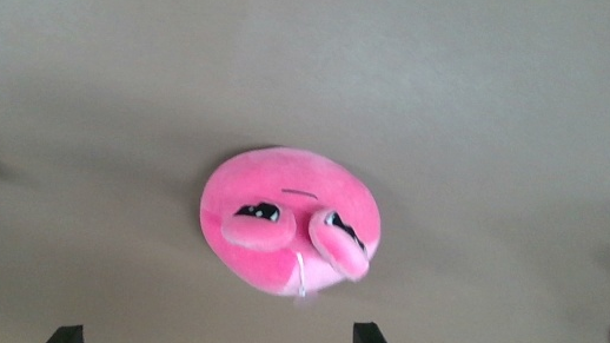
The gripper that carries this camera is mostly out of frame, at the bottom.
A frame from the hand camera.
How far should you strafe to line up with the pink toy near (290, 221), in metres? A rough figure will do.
0.05 m right
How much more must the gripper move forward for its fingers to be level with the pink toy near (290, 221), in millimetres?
~215 mm
